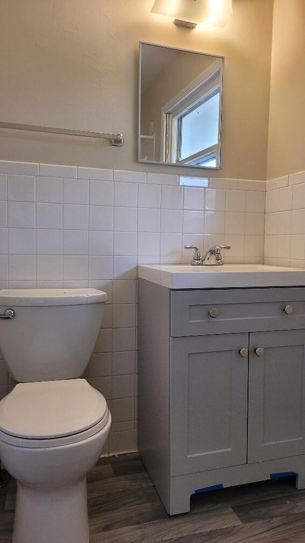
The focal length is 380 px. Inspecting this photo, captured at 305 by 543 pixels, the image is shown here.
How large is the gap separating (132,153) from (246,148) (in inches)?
24.8

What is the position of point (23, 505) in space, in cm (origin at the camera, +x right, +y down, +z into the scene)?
(-41, 74, 120)

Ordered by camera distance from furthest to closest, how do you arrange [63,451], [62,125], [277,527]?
[62,125], [277,527], [63,451]

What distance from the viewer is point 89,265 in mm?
1774

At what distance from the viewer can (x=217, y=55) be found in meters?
1.90

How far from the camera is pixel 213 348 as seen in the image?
1.41 meters

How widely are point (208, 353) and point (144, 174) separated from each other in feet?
3.00

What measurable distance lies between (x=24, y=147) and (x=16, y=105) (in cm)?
17

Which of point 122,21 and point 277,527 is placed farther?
point 122,21

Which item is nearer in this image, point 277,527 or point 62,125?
point 277,527

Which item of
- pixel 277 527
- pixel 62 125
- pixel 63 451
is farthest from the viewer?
pixel 62 125

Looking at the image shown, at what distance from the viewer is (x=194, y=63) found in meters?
1.87

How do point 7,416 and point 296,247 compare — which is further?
point 296,247

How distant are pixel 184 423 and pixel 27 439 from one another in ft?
1.89

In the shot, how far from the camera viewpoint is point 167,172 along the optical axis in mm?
1873

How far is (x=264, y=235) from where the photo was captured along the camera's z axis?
81.7 inches

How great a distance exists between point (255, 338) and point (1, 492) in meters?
1.18

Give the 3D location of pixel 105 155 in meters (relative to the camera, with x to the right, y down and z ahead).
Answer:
(-0.22, -0.54, 1.77)

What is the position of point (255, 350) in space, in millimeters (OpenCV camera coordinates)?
(398, 305, 1468)

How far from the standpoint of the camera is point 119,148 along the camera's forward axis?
1.79m

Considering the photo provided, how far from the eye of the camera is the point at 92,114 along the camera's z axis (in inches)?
68.4

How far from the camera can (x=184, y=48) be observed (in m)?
1.85

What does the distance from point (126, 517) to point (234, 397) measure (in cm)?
59
